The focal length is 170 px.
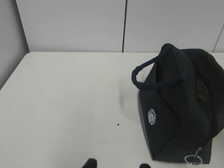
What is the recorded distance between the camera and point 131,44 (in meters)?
0.666

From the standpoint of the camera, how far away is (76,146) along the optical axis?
38.0 centimetres

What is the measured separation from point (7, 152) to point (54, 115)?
120 millimetres

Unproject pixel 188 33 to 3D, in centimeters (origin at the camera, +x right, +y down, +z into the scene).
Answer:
(28.2, -17.2, 64.7)

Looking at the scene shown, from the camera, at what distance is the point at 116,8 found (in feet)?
1.873

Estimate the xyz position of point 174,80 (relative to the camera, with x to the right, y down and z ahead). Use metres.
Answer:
(0.117, 0.002, 0.326)

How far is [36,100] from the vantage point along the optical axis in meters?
0.467

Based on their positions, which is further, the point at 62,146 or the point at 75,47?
the point at 75,47

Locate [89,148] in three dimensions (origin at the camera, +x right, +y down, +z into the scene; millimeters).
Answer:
(-52, 151, 378)

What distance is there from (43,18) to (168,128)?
1.717 feet

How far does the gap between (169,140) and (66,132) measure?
0.227 metres

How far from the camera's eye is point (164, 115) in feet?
1.139

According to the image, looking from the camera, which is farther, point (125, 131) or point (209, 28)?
point (209, 28)

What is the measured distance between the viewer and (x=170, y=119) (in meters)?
0.330

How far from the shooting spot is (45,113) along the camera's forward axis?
43.6cm

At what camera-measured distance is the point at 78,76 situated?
53.5 centimetres

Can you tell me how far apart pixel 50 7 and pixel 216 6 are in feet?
1.809

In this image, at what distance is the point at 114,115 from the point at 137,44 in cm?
33.5

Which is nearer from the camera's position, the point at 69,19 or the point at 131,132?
the point at 131,132

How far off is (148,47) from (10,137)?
0.534 metres

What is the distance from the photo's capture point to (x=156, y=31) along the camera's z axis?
2.085 ft
